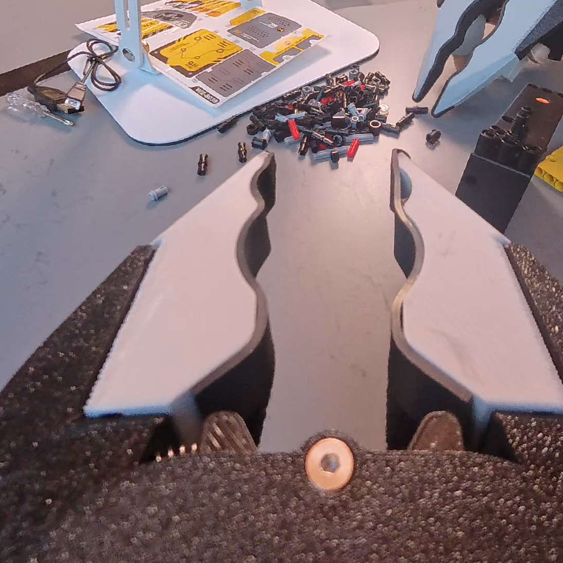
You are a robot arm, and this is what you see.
Operator: What's the distance from my viewpoint to the point at <134, 229>?
Robot: That's 24.0 centimetres.
Operator: What's the distance from my viewpoint to the point at <397, 279>?
Robot: That's 20.8 centimetres.
Operator: What's the distance from my viewpoint to the point at <312, 514>?
Robot: That's 5.4 centimetres.
